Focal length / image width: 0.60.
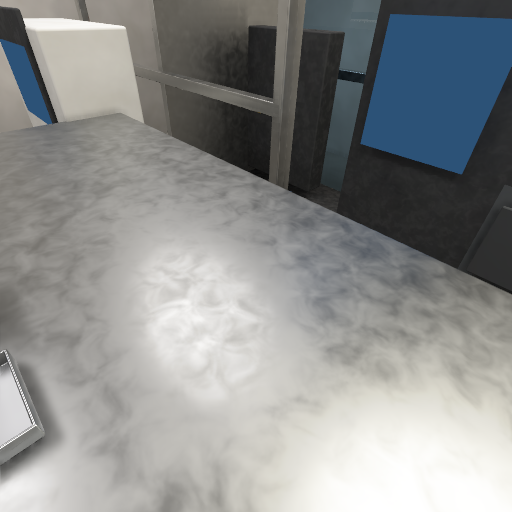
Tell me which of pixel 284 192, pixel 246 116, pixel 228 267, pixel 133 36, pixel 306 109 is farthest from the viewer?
pixel 133 36

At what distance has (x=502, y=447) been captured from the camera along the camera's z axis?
42.8 cm

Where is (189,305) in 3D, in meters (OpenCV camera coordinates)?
(-0.131, 0.097, 0.616)

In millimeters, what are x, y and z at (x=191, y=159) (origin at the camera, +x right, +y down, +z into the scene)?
(-245, -367, 1190)

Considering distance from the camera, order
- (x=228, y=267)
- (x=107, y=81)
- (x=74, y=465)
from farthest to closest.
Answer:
(x=107, y=81) → (x=228, y=267) → (x=74, y=465)

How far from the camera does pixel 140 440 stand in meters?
0.425

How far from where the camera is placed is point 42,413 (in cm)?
44.9

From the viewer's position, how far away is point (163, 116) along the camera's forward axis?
389.2cm

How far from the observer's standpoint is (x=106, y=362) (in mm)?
515

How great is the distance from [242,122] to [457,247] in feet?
6.199

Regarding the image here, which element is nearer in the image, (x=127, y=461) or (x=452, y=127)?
(x=127, y=461)

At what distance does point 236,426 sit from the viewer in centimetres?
44.1

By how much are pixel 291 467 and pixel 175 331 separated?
28.6 centimetres

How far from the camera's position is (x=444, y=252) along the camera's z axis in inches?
53.61

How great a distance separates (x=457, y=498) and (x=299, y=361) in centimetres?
25.4

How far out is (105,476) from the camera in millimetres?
391

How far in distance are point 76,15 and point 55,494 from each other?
3.796 meters

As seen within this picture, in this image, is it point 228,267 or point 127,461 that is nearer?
point 127,461

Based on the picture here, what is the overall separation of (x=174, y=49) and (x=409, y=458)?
2262mm

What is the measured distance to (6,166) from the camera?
1.102m

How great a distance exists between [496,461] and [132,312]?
1.990 ft

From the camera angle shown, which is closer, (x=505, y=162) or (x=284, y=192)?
(x=284, y=192)

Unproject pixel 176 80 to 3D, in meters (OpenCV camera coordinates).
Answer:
(-0.461, -1.018, 1.818)
